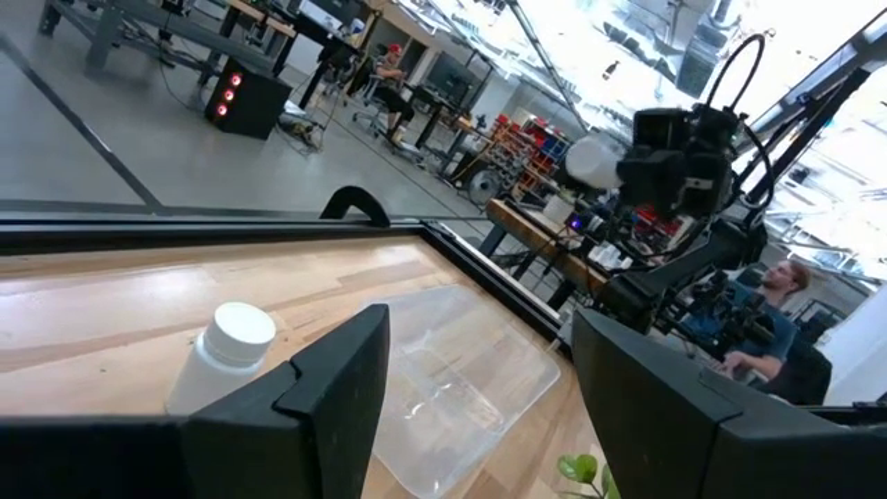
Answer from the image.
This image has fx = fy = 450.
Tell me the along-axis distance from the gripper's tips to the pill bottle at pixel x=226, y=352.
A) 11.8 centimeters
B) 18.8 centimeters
A
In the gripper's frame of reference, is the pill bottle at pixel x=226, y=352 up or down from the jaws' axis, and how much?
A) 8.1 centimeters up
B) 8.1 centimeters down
B
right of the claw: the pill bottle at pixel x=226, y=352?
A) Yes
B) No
B
